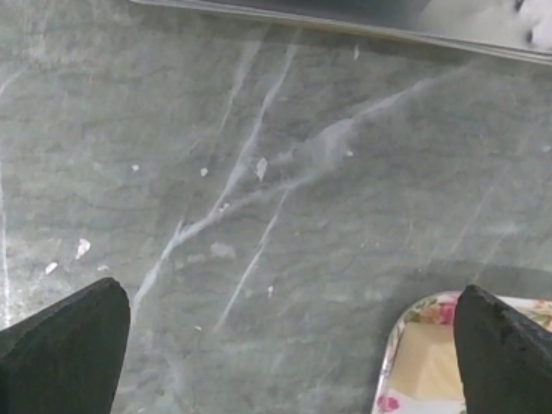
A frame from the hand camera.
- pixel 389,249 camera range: 10 inches
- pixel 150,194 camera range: 9 inches
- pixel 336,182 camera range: 9 inches
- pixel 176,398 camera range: 10 inches
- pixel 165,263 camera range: 9 inches
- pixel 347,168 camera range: 9 inches
